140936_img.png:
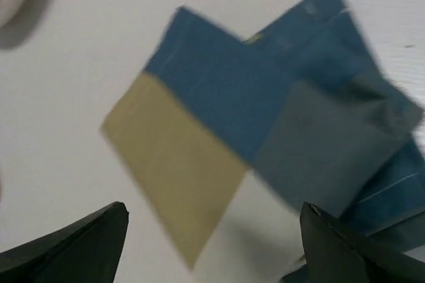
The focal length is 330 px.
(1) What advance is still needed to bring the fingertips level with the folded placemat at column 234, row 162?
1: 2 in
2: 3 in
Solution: 2: 3 in
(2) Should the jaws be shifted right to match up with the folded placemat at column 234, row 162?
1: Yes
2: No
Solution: 1: Yes
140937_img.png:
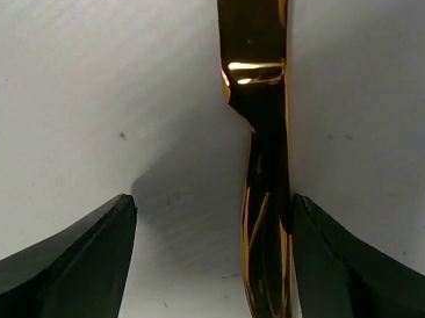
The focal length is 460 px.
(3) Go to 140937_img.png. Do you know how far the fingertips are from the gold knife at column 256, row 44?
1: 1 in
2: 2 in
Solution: 2: 2 in
